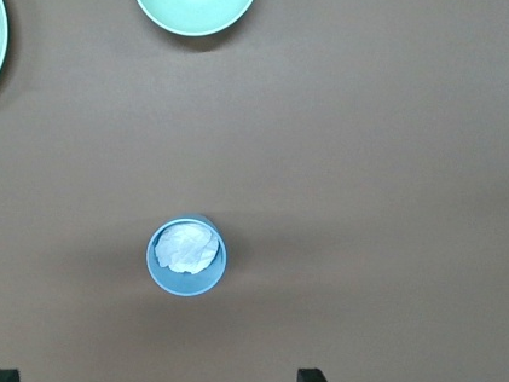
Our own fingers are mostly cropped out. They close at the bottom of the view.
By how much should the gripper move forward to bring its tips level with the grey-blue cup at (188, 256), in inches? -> 14.3
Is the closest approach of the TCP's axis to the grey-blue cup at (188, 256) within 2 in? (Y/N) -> Y.
